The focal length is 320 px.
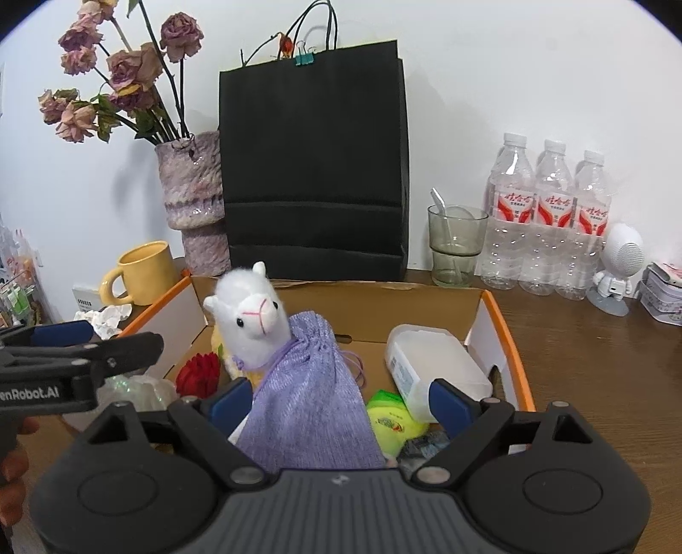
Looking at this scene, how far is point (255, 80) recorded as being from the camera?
1.064 feet

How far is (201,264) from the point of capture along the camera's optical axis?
19.53 inches

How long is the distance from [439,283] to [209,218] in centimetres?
36.0

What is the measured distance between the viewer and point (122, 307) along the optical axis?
0.406 meters

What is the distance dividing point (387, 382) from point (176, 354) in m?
0.229

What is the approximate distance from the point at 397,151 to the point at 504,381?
0.843ft

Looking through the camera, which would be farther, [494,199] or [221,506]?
[494,199]

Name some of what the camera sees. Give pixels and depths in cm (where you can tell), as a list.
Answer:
- white plastic case (431, 367): 22.5 cm
- white figurine (618, 264)
- purple knit pouch (311, 396): 20.5 cm
- green-yellow packet (390, 420): 21.9 cm
- green glass (456, 245)

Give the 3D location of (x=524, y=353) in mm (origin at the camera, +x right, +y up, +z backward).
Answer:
(202, -50, -308)

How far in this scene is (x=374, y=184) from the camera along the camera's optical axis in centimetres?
34.7

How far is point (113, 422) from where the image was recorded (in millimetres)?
69

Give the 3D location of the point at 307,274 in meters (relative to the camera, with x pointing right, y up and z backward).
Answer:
(-0.049, 0.046, -0.437)

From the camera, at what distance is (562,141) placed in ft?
1.082

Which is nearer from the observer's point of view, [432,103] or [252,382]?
[252,382]

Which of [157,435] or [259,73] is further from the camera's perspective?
[259,73]

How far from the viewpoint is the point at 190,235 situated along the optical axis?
47.2 centimetres

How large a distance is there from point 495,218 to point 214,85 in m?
0.516

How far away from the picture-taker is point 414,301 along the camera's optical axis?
0.997 feet
